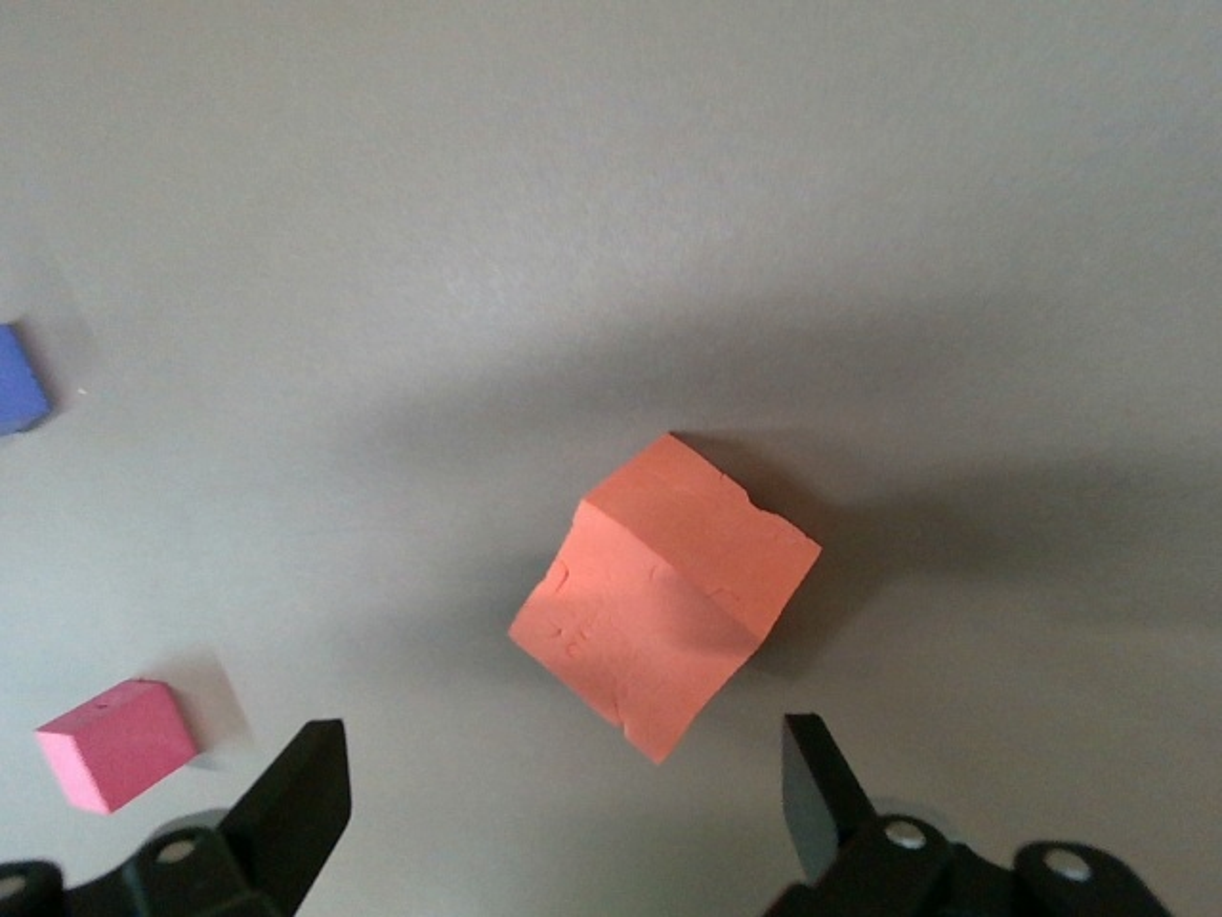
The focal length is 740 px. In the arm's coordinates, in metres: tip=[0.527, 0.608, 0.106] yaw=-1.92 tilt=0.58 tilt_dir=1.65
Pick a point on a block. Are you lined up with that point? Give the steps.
Block: at (673, 577)
Going straight down, the gripper lands at: (644, 648)
Gap right in the picture: about 0.008 m
Gap up in the picture: about 0.022 m
Picture right, in the arm's axes = (cos(yaw), sin(yaw)) = (cos(-1.92), sin(-1.92)) = (-0.342, -0.940)
Picture up, in the arm's axes = (-sin(yaw), cos(yaw)) = (0.940, -0.342)
Move = gap right * picture right + gap up * picture up = 0.008 * (-0.342, -0.940) + 0.022 * (0.940, -0.342) = (0.018, -0.015) m
Goal = tip + move = (0.527, 0.608) + (0.018, -0.015) = (0.545, 0.593) m
Length of the move = sqrt(0.018^2 + (-0.015)^2) = 0.023 m
Lined up (within 0.02 m)? 0.023 >= 0.02, so no
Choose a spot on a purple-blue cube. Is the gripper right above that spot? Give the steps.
Purple-blue cube: at (23, 400)
Going straight down, the gripper lands at: (644, 648)
Gap right in the picture: about -0.353 m
Gap up in the picture: about 0.020 m
Picture right, in the arm's axes = (cos(yaw), sin(yaw)) = (cos(-1.92), sin(-1.92)) = (-0.342, -0.940)
Picture up, in the arm's axes = (-sin(yaw), cos(yaw)) = (0.940, -0.342)
Move = gap right * picture right + gap up * picture up = -0.353 * (-0.342, -0.940) + 0.020 * (0.940, -0.342) = (0.140, 0.325) m
Goal = tip + move = (0.527, 0.608) + (0.140, 0.325) = (0.667, 0.933) m
Length of the move = sqrt(0.140^2 + 0.325^2) = 0.354 m
Lined up (within 0.02 m)? 0.354 >= 0.02, so no
